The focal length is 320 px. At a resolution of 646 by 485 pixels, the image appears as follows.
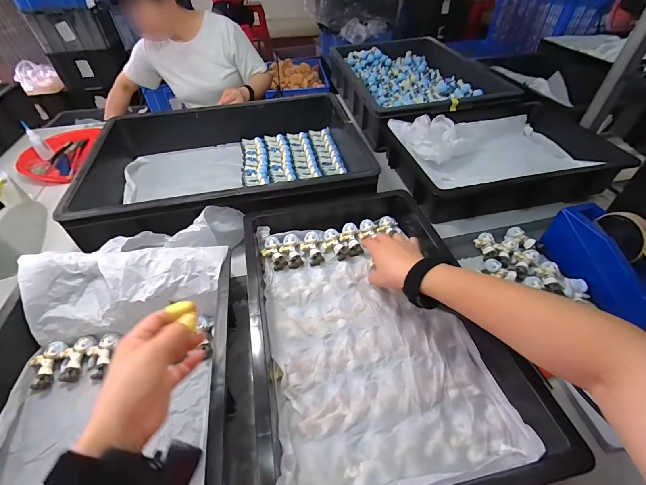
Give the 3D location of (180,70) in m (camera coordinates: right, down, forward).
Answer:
(-0.507, -0.612, 1.095)

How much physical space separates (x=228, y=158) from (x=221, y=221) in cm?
31.0

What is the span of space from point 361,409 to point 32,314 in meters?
0.47

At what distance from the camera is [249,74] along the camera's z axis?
111.9 centimetres

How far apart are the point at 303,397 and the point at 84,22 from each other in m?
2.38

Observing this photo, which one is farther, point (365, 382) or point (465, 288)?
point (365, 382)

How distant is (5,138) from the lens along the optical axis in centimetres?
89.0

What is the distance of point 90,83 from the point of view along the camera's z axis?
78.17 inches

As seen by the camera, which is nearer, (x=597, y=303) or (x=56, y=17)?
(x=597, y=303)

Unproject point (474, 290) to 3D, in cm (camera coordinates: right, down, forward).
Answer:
(16.6, 5.2, 35.0)

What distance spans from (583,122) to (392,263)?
58.6cm

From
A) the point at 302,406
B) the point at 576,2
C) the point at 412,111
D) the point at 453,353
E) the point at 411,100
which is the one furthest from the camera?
the point at 576,2

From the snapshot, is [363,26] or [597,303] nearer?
[597,303]

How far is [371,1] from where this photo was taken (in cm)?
168.5

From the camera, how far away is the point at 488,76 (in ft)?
2.79

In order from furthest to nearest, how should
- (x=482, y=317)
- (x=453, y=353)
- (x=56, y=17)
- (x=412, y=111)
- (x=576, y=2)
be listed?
(x=56, y=17), (x=576, y=2), (x=412, y=111), (x=453, y=353), (x=482, y=317)

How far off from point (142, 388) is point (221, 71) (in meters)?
1.13

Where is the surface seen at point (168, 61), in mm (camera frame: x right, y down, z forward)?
(-539, -631, 1075)

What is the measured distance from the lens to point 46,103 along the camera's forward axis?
2084mm

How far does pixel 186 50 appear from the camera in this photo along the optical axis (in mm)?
1040

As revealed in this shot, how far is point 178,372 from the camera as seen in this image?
1.045ft

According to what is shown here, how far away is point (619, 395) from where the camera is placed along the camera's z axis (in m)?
0.25

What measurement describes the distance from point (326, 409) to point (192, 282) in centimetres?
25.1
